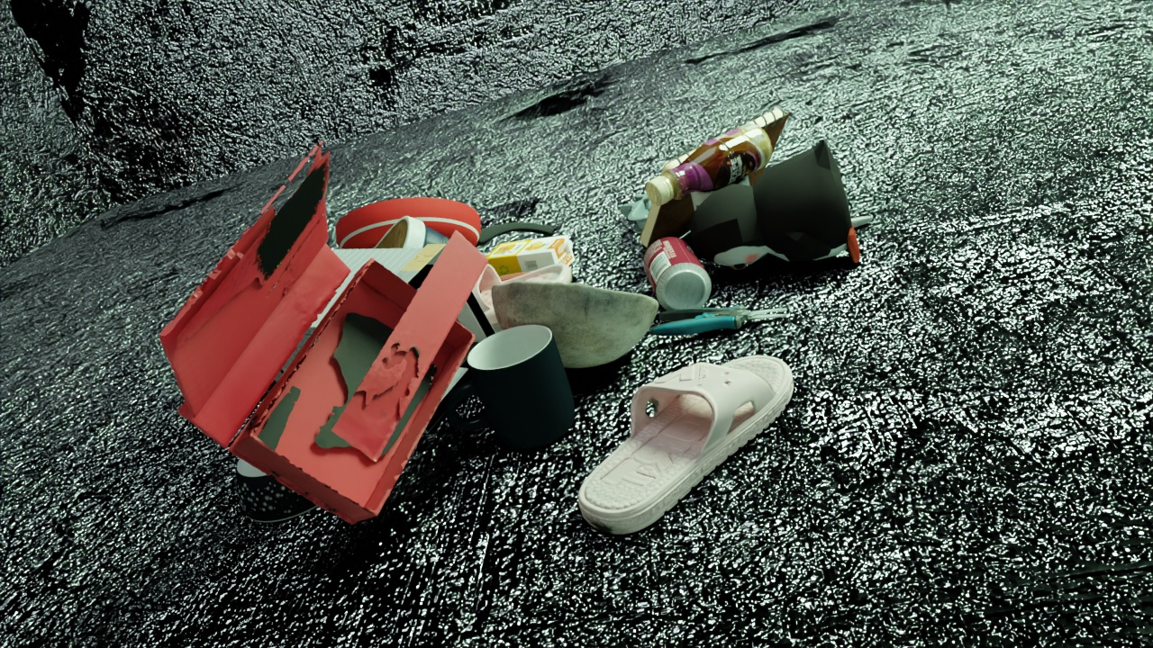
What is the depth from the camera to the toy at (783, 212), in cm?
97.2
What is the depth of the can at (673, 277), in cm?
98.2
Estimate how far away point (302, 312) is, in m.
0.640
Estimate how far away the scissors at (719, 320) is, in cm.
89.8
